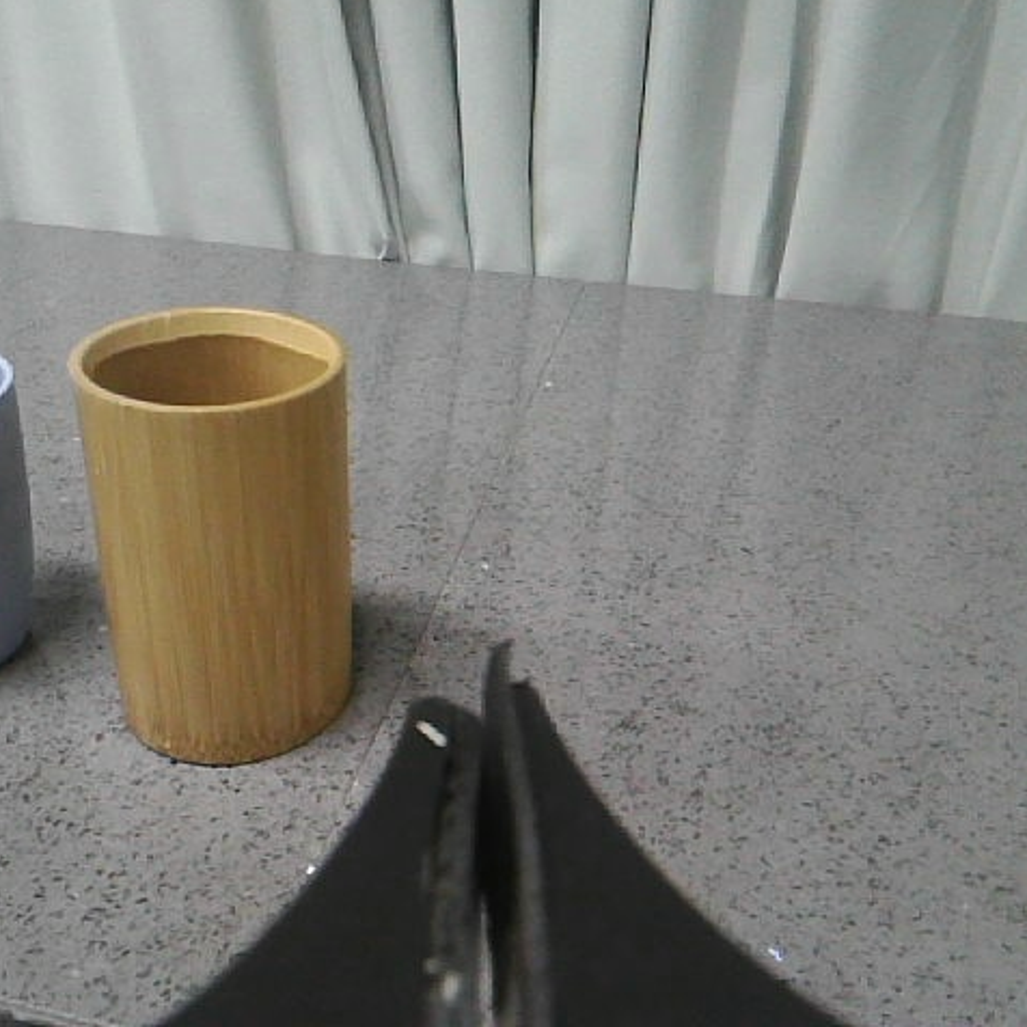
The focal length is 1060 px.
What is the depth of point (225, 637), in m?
0.326
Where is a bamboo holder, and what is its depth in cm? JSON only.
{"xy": [177, 477], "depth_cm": 29.8}
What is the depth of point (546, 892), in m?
0.076
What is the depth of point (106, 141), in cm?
86.0
